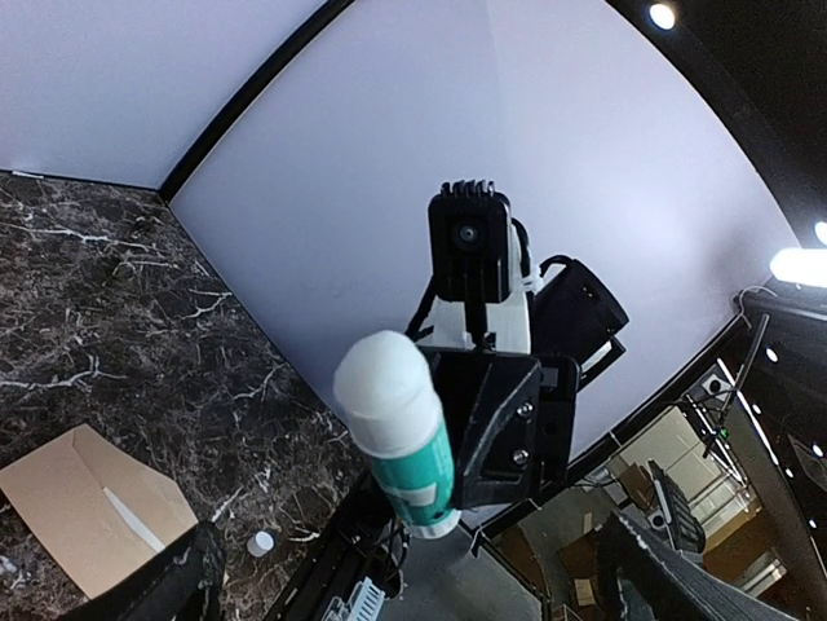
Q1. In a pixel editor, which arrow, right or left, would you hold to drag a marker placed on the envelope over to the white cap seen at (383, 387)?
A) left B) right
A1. B) right

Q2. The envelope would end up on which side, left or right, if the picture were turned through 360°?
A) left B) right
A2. A) left

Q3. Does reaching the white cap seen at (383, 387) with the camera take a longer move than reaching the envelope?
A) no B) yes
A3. A) no

